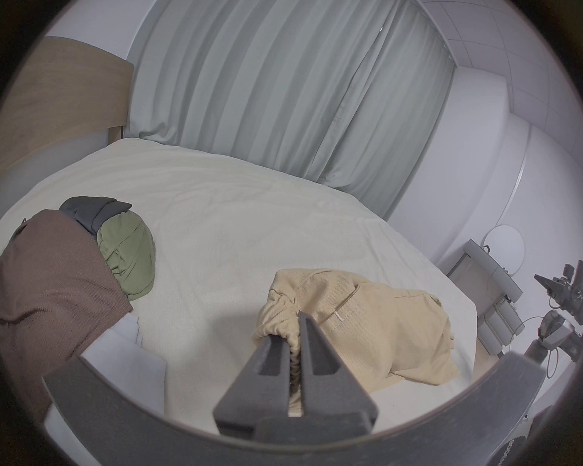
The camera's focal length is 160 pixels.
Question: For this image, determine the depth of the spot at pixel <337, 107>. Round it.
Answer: 97 cm.

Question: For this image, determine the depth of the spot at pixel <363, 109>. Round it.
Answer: 102 cm.

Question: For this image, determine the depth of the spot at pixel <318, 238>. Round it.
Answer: 45 cm.

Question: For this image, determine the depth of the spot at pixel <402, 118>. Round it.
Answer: 113 cm.

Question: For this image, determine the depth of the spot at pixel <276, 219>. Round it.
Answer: 45 cm.

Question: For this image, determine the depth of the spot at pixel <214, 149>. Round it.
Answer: 91 cm.

